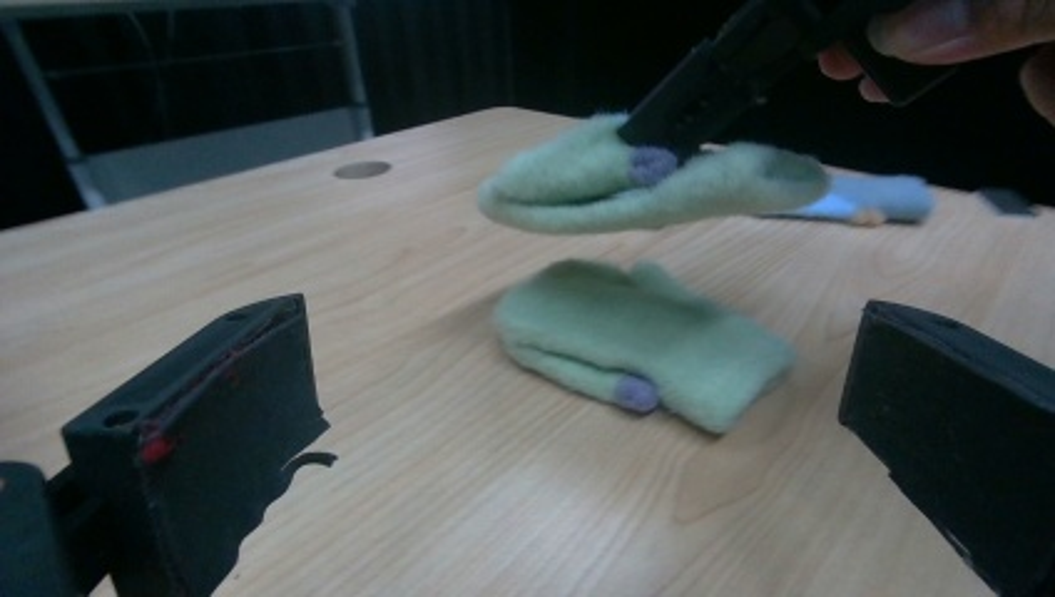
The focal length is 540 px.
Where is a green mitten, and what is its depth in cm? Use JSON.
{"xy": [635, 342], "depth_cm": 21.2}
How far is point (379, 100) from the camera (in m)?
1.797
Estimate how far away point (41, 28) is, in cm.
127.3
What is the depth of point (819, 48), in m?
0.131
